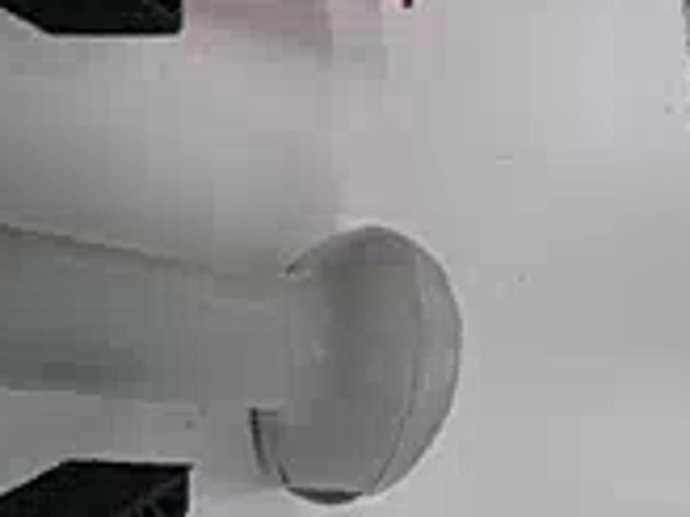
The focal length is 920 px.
i need the depth for point x=204, y=430 258 mm
If I'm looking through this camera, how far away is point x=515, y=18? 407 mm
Quick one: depth of point x=283, y=111? 296 mm
I'd like the distance from the camera to point x=10, y=52. 237 mm
Does point x=620, y=422 appear deeper in the image than point x=140, y=48? (yes/no) yes
From where this photo was taken, how far away is point x=338, y=166? 310 mm
